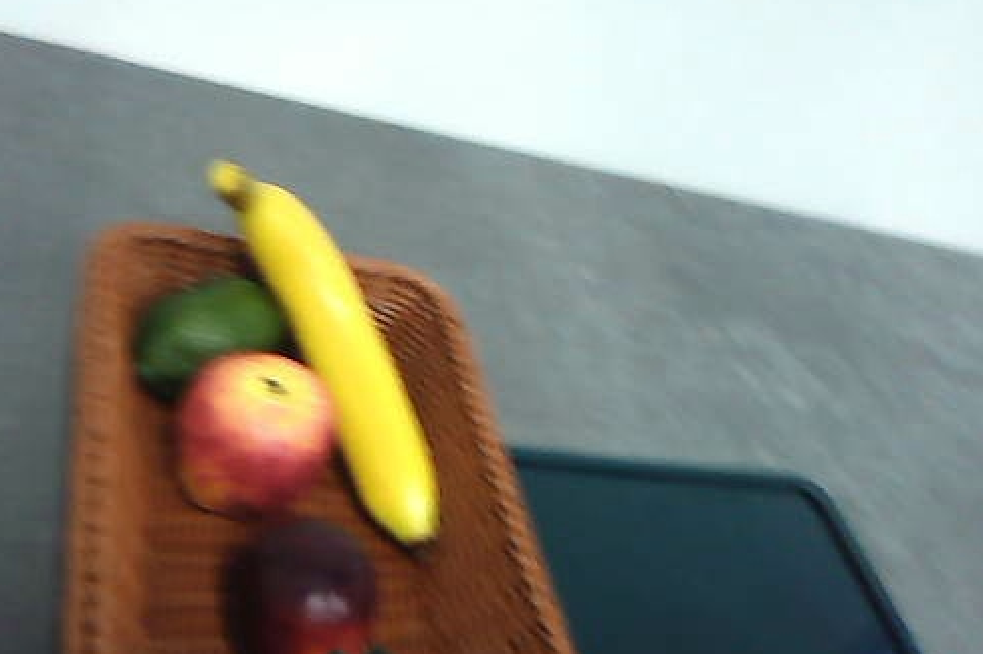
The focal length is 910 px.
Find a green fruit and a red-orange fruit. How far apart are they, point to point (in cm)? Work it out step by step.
Green fruit: pixel (206, 330), depth ≈ 42.5 cm
Red-orange fruit: pixel (251, 430), depth ≈ 37.7 cm
Offset in the image plane ≈ 5.5 cm
Depth offset = 42.5 - 37.7 = 4.8 cm
Total distance = sqrt(offset in the image plane^2 + depth offset^2) = sqrt(5.5^2 + 4.8^2) = 7.3 cm
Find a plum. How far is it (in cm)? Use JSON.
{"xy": [303, 594], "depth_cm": 34.2}
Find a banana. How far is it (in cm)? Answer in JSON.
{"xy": [346, 346], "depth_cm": 43.8}
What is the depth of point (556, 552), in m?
0.490
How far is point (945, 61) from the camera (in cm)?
80.5
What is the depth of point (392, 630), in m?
0.414
